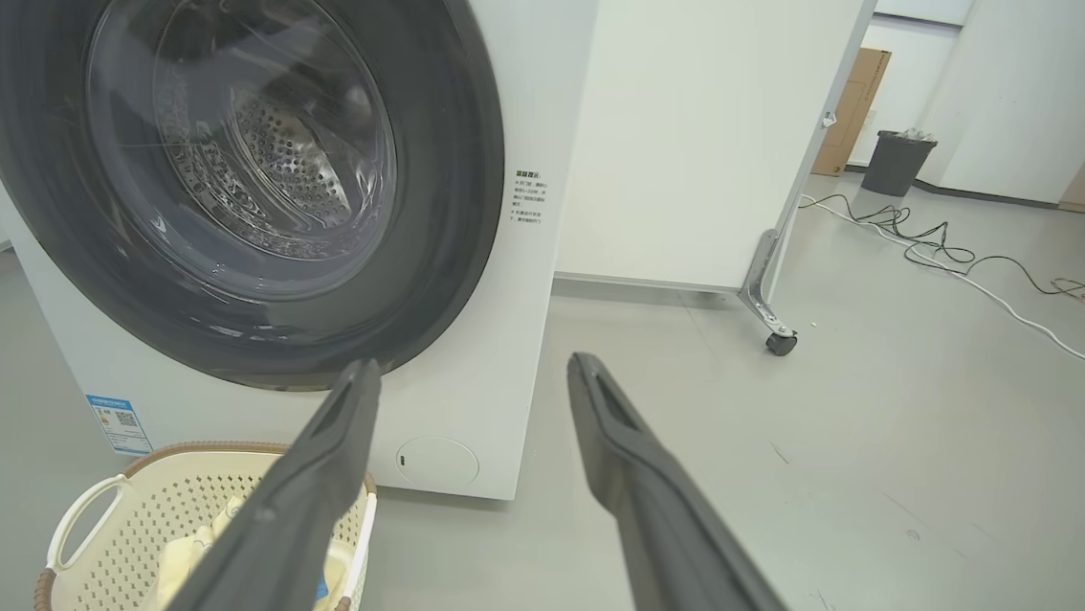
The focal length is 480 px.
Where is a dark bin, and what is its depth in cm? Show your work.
Pixel: (896, 161)
Endpoints: (873, 153), (919, 168)
Apparent size = sqrt((919 - 873)^2 + (168 - 153)^2) = 48 px
Real size ≈ 23.1 cm
Depth = focal length * real size / apparent size = 480 * 23.1 / 48 = 231.0 cm
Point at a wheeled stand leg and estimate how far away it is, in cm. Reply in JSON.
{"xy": [756, 303], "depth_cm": 113.6}
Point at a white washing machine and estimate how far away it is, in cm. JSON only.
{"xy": [524, 282], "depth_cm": 47.3}
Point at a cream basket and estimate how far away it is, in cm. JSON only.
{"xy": [150, 511], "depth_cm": 53.7}
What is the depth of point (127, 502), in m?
0.509
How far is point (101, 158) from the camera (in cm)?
44.3
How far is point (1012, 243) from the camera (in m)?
1.849
